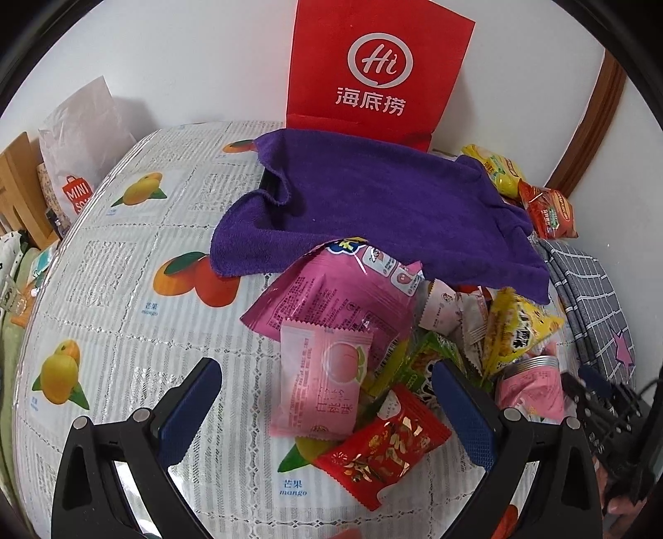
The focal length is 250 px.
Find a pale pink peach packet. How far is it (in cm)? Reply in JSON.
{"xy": [323, 362], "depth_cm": 14.0}
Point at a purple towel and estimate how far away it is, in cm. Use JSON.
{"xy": [438, 212], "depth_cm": 29.1}
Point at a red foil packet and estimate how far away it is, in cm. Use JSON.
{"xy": [371, 461], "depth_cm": 12.1}
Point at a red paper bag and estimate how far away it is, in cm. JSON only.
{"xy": [364, 85], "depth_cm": 25.5}
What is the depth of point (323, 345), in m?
0.144
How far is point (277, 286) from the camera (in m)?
0.145
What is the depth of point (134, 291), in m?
0.177
